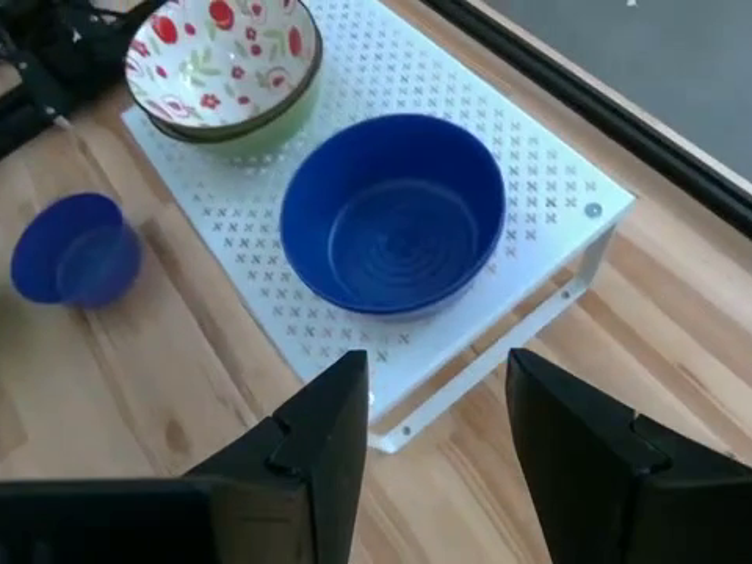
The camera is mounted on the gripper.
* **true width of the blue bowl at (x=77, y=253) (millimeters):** 120
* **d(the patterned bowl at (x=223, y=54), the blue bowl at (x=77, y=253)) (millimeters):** 305
